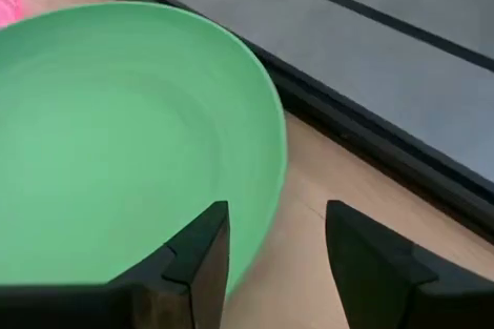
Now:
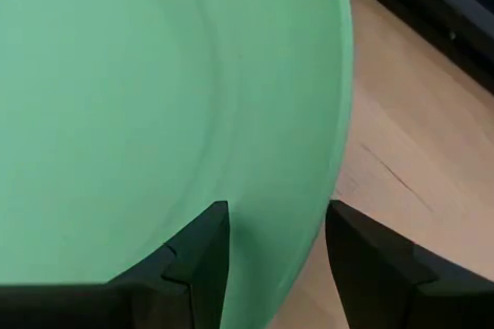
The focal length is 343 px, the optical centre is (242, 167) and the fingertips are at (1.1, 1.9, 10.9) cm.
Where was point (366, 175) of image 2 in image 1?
[296, 214]
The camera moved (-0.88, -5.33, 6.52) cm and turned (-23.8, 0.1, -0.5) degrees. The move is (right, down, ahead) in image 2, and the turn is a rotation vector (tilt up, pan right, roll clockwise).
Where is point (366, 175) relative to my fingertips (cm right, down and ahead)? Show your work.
In image 1: (296, 214)
Lens distortion: small
Without the rotation = (296, 214) rotated by (23.8, -0.1, 0.5) degrees = (297, 69)
Disparity in y = 69 - 175 = -106 px
Pixels from centre = 69 - 167 = -98 px
Depth = (focal length * move down - pixels from centre * move ahead) / disparity = (343 * (-5.33) - (-98) * 6.52) / (-106) = (-1828.19 - (-638.96)) / (-106) = -1189.23 / (-106) = 11.2 cm
Right of the camera = (x - centre x) * depth / focal length = (366 - 242) * 11.2 / 343 = 4.0 cm
Down from the camera = (y - centre y) * depth / focal length = (175 - 167) * 11.2 / 343 = 0.3 cm
From the fingertips = (right, down, depth) - fingertips = (4.0, 0.3, 11.2) - (1.1, 1.9, 10.9) = (2.9, -1.6, 0.3) cm
Would the fingertips close on that exact spot? maybe
